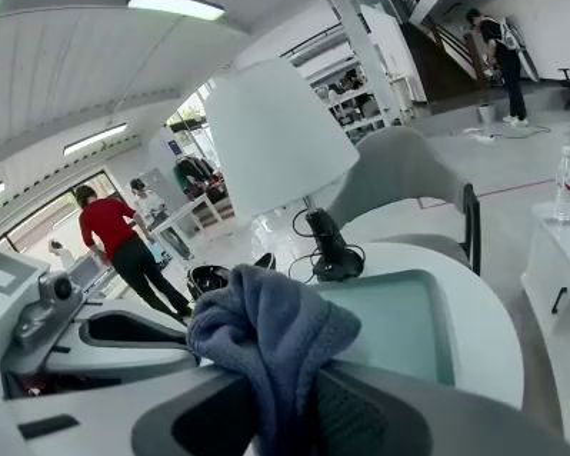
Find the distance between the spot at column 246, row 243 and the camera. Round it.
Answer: ~2.70 metres
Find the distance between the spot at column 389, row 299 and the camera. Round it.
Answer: ~0.30 metres
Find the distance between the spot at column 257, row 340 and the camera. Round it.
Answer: ~0.09 metres
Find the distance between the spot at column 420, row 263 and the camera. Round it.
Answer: ~0.32 metres
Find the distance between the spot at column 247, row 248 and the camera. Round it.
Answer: ~2.55 metres
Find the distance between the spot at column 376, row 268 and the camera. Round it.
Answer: ~0.36 metres
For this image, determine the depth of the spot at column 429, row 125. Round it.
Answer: ~2.96 metres
